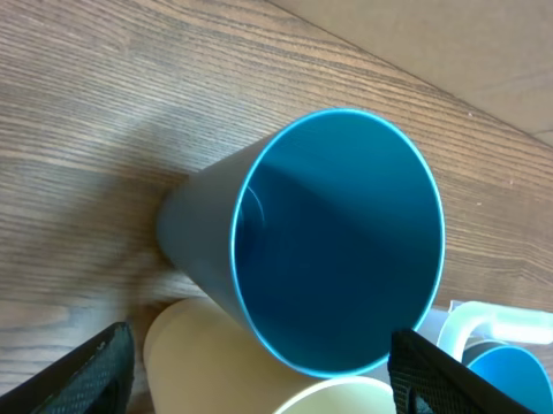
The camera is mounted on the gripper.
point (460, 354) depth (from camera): 7.9 in
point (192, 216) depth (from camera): 6.2 in
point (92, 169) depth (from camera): 9.4 in
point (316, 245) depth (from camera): 8.4 in
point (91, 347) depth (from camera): 3.0 in
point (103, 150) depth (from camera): 9.6 in
